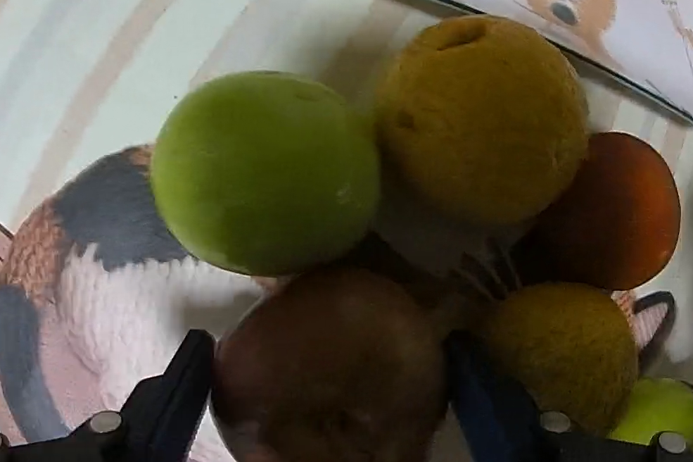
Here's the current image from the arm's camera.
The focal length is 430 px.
[request] What would you say the width of the green fruit at pixel column 262, row 161 is?
[reply] 55 mm.
[request] How far off is the brown fruit at pixel column 329, row 377 from whoever took this picture?
[reply] 91 mm.
[request] depth from camera for the green fruit at pixel column 262, row 161
[reply] 90 mm.
